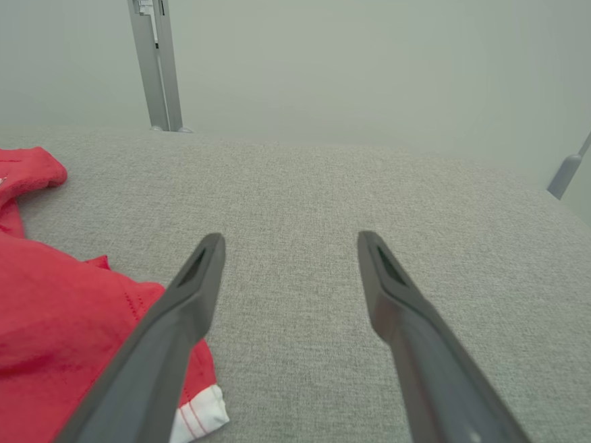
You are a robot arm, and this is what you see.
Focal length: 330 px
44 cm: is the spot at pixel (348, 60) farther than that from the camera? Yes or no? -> yes
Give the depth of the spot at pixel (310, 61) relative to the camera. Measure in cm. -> 68.3 cm
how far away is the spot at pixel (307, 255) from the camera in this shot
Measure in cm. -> 25.1 cm
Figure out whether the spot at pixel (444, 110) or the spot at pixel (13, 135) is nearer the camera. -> the spot at pixel (13, 135)
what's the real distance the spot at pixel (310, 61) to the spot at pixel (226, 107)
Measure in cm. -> 20.9 cm
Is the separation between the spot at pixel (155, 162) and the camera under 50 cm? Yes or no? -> yes
